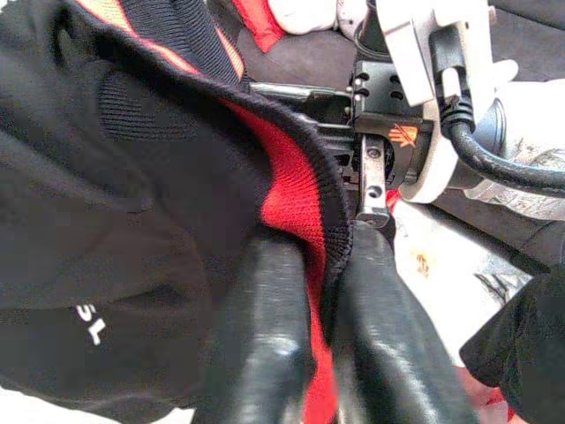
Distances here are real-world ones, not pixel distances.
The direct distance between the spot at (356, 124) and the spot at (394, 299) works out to 4.0 inches.
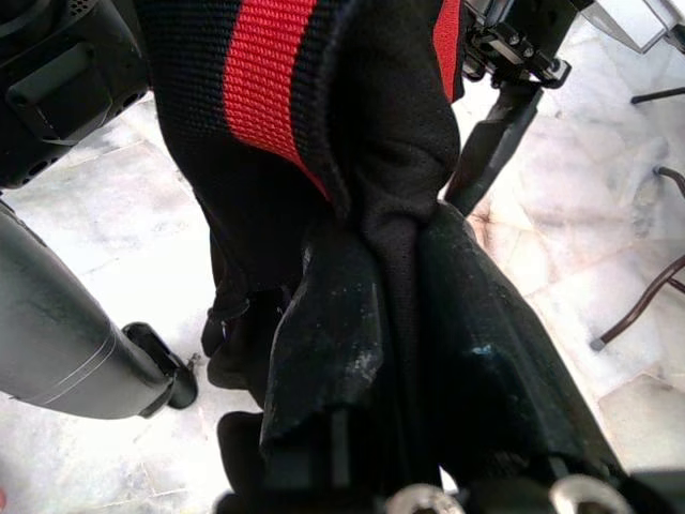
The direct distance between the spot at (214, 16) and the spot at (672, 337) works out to 50.7 inches.
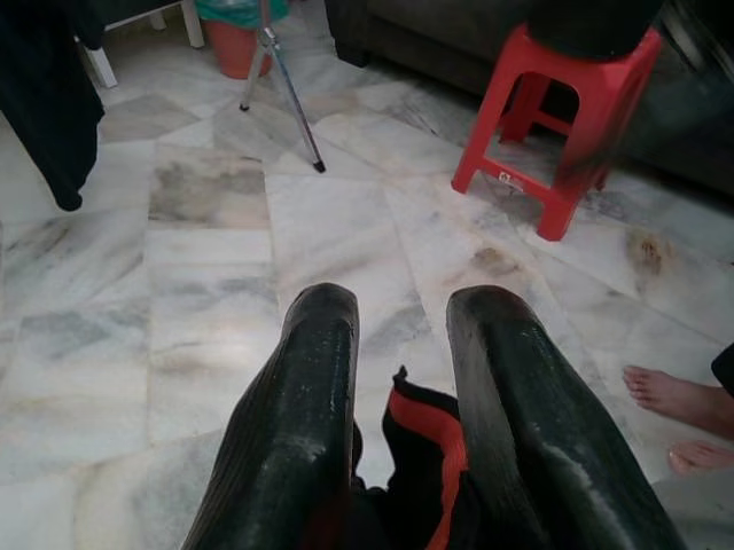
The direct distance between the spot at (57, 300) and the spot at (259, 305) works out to 17.3 inches.
